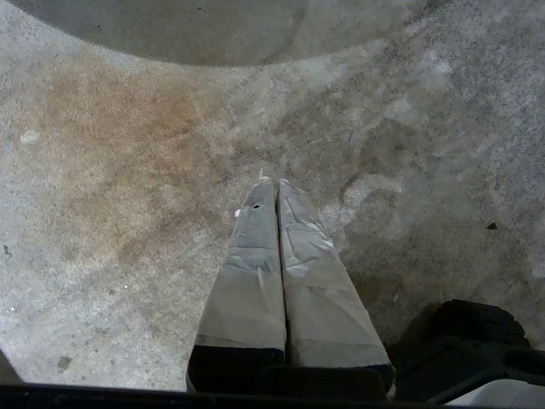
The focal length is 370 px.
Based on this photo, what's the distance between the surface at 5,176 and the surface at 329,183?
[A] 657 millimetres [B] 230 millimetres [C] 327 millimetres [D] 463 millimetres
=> [D] 463 millimetres
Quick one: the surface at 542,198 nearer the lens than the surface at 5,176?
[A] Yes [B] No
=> [B] No
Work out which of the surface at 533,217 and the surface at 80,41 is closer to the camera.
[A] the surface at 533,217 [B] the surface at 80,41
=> [B] the surface at 80,41
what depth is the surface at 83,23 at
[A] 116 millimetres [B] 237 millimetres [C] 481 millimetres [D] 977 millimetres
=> [C] 481 millimetres
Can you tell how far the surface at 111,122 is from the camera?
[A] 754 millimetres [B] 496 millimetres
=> [B] 496 millimetres
